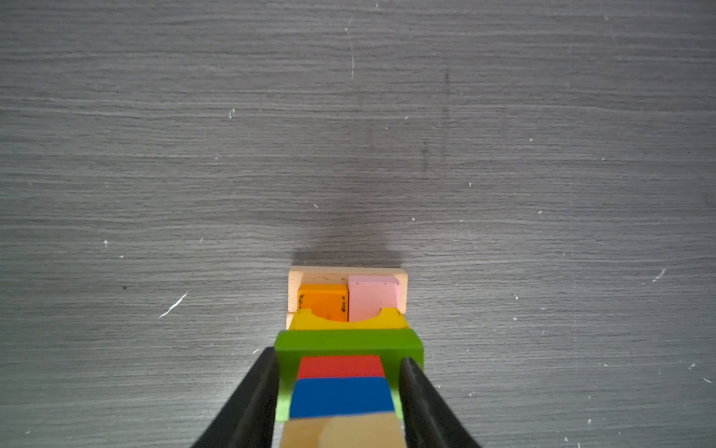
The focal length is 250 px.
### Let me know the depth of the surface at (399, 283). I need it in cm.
About 14.3 centimetres from the camera.

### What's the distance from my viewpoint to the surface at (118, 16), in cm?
Around 15.3 centimetres.

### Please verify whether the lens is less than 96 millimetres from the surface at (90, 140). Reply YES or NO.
NO.

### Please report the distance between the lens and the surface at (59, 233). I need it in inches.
Looks like 6.3 inches.

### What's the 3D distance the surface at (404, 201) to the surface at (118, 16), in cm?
Estimated: 20.7 centimetres.

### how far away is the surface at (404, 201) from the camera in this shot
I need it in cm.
Around 16.9 centimetres.

